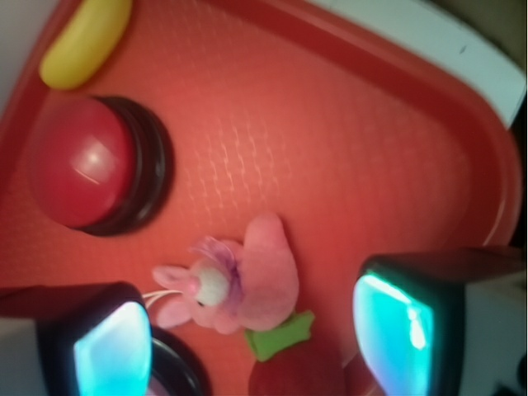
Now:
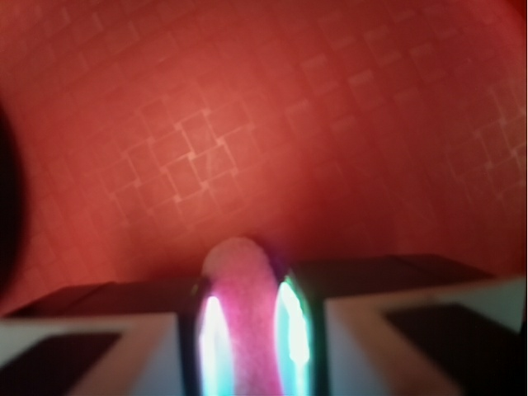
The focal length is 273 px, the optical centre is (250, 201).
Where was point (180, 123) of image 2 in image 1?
[258, 166]
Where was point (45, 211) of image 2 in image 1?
[181, 191]
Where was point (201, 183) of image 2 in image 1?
[261, 196]
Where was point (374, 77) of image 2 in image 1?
[351, 166]
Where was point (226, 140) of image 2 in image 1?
[277, 179]
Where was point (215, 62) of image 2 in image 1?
[280, 143]
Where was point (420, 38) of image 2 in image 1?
[377, 152]
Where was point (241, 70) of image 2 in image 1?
[291, 149]
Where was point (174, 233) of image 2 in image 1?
[243, 216]
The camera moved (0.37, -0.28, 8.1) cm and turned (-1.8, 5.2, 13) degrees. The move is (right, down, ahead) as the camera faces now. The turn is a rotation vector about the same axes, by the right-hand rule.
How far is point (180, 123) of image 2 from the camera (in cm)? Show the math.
Match in image 1: (258, 166)
Lens distortion: small
Corrected for the turn = (258, 166) rotated by (1.8, -5.2, -13) degrees = (224, 159)
Shift in x = 224 − 180 = 44 px
Pixels from centre = 224 − 250 = -26 px
Depth = (focal length × move right − pixels from centre × move ahead) ÷ shift = (273 × 0.37 − (-26) × 8.1) ÷ 44 = (101.01 − (-210.6)) ÷ 44 = 311.61 ÷ 44 = 7.1 cm
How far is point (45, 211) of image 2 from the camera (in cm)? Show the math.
Match in image 1: (181, 191)
Lens distortion: too large to triangulate
Depth ≈ 7.7 cm
